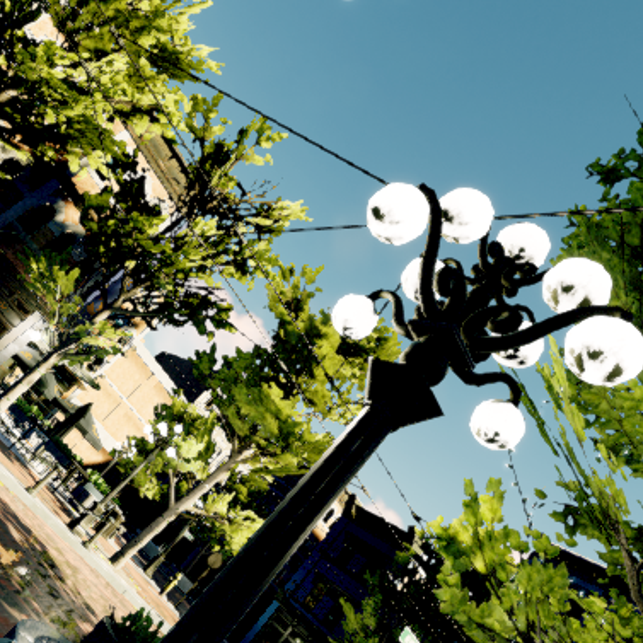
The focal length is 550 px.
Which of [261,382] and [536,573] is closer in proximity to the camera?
[536,573]

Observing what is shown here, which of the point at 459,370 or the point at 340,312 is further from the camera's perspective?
the point at 340,312

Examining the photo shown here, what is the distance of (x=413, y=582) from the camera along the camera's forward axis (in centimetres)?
2517

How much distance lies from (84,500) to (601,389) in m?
16.4

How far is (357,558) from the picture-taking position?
31369 mm

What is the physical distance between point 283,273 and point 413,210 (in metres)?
14.1

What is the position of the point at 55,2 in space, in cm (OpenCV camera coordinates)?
(-573, -687, 1086)

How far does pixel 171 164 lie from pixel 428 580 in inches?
790

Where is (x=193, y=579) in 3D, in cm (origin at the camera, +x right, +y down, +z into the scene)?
(-916, 1801, 3754)

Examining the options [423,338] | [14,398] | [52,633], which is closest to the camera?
[423,338]

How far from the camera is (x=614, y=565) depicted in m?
4.01

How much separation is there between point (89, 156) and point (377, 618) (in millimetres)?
21969

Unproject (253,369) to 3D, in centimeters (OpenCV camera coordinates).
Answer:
(-199, 132, 1513)

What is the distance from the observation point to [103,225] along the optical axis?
13618mm

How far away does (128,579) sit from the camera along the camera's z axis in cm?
1464

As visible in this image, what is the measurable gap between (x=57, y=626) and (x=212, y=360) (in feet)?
30.5

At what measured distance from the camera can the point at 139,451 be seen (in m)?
30.4

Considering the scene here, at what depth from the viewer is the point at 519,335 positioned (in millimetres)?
2337

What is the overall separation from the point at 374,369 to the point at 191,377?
151 feet

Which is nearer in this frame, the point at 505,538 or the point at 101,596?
the point at 505,538

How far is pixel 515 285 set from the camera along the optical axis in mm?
2649

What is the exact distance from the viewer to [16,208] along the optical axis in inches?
563

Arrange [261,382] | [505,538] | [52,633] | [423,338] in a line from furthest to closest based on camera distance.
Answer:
[261,382], [52,633], [505,538], [423,338]
